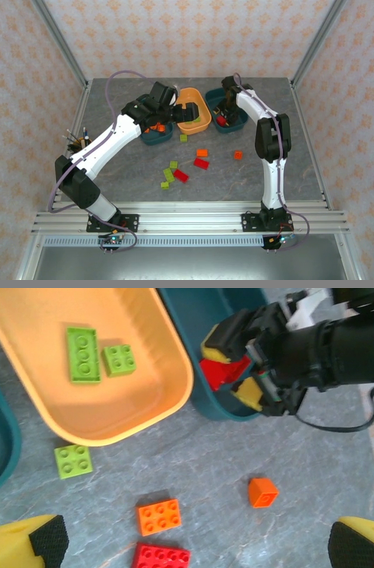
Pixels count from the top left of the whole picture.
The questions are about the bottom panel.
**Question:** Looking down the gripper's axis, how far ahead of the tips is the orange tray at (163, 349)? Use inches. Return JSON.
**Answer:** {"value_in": 10.6}

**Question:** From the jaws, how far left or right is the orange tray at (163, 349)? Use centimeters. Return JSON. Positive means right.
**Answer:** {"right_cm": -4.2}

